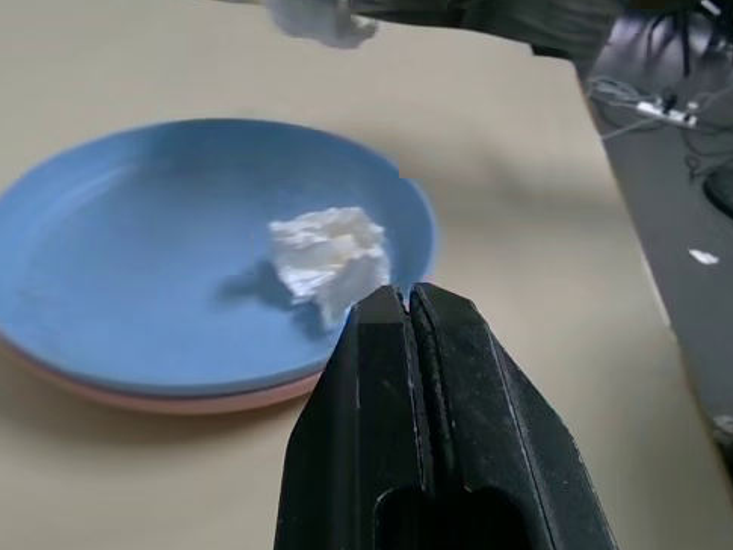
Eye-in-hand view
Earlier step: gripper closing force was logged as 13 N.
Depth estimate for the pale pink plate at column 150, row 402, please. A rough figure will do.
19 cm

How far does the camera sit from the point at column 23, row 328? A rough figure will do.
21 cm

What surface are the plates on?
They are on a beige tabletop.

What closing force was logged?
The logged closing force was 13 N.

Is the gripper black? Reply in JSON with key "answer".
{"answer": "yes"}

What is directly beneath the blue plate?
a pinkish plate

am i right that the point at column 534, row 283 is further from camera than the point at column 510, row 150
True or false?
False

